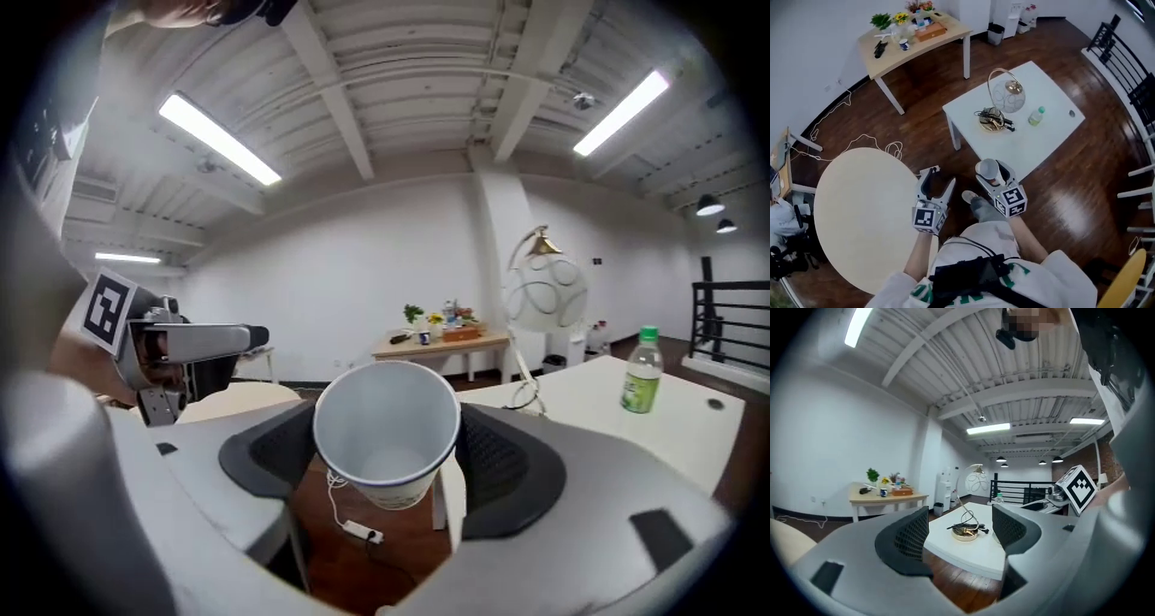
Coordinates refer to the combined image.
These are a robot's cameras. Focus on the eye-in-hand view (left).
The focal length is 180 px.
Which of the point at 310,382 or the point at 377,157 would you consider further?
the point at 310,382

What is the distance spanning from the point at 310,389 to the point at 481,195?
3476 mm

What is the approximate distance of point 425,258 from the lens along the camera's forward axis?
2.129m

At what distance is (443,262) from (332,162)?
6.326 ft

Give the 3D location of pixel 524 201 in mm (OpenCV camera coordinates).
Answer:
(1650, -1314, 1693)

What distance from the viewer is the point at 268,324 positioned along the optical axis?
2454mm

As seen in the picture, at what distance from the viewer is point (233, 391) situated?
694mm

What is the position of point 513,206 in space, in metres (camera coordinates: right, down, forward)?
(1.482, -1.225, 1.718)

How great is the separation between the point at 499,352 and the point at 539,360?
0.517 meters

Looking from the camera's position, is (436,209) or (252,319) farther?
(252,319)

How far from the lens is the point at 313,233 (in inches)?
89.16

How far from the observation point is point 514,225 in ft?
5.699

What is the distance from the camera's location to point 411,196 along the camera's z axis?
6.824 feet

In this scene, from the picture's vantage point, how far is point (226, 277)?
8.216 feet

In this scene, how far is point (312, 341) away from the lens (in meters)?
2.388

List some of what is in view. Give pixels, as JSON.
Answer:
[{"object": "white paper cup", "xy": [388, 434]}]

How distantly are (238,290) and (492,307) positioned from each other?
12.437ft
